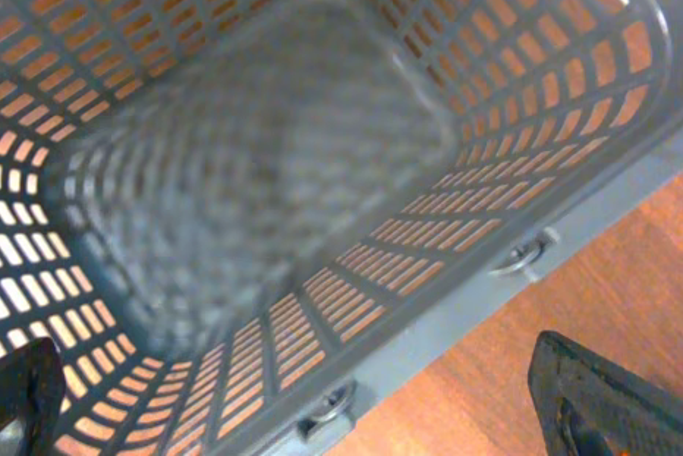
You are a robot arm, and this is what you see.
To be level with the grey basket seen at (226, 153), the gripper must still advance 13.8 in.
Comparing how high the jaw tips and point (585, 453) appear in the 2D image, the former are higher.
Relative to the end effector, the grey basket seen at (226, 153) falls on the left.
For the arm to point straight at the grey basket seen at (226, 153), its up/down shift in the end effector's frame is 3.6 in down.
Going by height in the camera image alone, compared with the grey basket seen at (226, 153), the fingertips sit lower.
